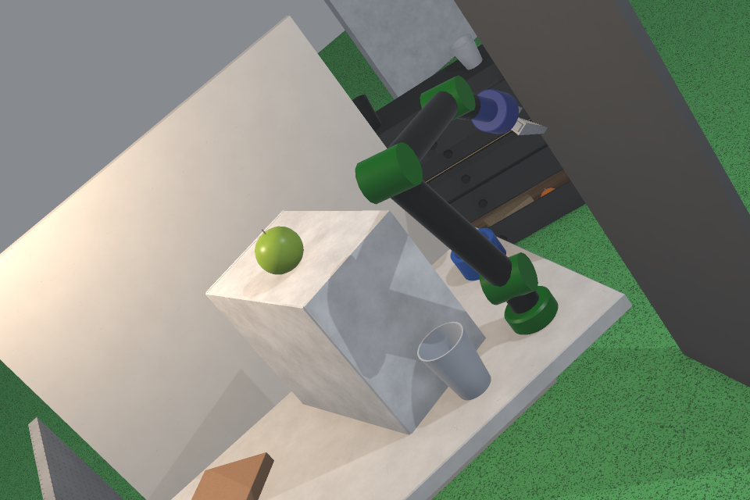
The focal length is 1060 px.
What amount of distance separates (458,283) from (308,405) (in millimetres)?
363

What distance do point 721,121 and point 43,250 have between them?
6.481ft

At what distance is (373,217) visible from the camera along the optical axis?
169.2 cm

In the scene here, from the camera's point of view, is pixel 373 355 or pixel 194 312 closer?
pixel 373 355

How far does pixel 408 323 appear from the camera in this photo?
170.2 cm

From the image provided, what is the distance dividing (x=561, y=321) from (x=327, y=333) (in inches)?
15.08

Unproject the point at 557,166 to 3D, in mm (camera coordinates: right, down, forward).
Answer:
(551, -251, 3188)

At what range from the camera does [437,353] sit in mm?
1707

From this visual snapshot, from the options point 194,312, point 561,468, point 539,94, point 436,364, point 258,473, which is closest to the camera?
point 436,364

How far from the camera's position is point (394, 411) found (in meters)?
1.691

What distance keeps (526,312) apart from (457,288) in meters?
0.277

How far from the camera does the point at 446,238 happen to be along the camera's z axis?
158.6cm

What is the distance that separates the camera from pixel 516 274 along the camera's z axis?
1.675 meters

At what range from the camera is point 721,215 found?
5.716 feet

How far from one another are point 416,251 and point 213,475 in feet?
1.943

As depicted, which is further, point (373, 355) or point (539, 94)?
point (539, 94)

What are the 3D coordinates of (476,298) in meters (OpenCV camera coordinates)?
(0.183, 0.087, 1.913)

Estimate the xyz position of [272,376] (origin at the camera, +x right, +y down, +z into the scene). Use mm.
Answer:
(-226, 279, 2325)

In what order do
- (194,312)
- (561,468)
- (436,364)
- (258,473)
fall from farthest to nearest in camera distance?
(561,468)
(194,312)
(258,473)
(436,364)

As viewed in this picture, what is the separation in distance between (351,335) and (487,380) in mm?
231

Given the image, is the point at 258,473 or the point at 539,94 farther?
the point at 539,94

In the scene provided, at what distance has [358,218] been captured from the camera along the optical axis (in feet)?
5.651

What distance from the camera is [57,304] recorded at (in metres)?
2.114
